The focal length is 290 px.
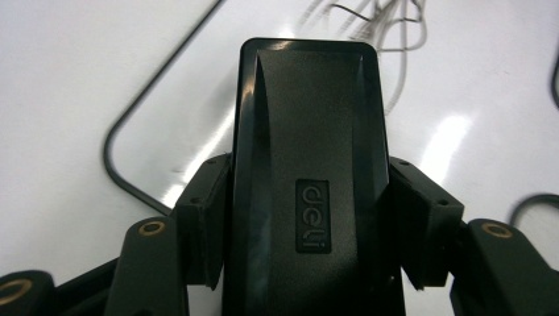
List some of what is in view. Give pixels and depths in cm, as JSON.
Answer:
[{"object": "black rectangular plastic eraser block", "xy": [307, 178], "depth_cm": 7.8}]

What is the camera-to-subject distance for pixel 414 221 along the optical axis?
2.71 inches

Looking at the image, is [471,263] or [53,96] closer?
[471,263]

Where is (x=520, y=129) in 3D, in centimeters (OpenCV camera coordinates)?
(10.8, -1.2, 12.6)

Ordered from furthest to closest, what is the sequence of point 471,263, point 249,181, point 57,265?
point 57,265
point 249,181
point 471,263

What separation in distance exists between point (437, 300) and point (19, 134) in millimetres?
175

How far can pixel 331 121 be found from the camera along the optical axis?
0.275ft

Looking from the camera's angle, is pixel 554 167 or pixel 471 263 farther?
pixel 554 167

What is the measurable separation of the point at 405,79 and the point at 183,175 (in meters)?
0.109

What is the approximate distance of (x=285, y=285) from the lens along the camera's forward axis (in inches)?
2.79

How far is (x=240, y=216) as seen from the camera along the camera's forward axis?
7.6 cm

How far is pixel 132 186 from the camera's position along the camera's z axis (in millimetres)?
115

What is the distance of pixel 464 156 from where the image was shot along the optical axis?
122 mm

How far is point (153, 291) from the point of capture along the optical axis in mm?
48

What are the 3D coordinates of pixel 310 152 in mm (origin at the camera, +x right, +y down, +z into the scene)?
(9, -2, 81)

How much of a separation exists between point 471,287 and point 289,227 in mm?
41

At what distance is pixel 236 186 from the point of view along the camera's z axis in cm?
7.8
